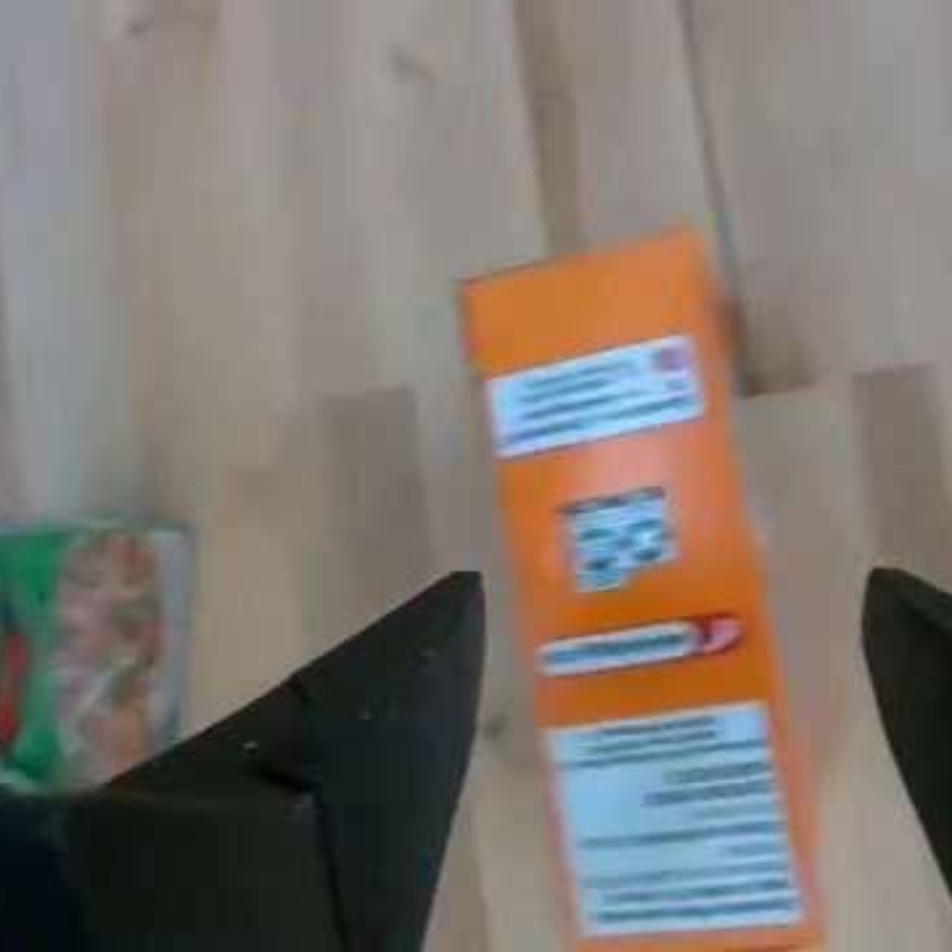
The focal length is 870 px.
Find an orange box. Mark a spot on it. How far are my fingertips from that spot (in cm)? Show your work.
Where the fingertips would meet: at (692, 621), depth: about 10.9 cm
Orange box: at (593, 334), depth: about 14.2 cm
Forward = object depth - fingertip depth = 14.2 - 10.9 = 3.3 cm
Right of the fingertips: about -1.3 cm
Down from the fingertips: about -4.1 cm
Total distance = sqrt(forward^2 + right^2 + down^2) = sqrt(3.3^2 + (-1.3)^2 + (-4.1)^2) = 5.4 cm
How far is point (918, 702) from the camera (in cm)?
9.2
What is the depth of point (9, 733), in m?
0.195
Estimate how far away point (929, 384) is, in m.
0.202
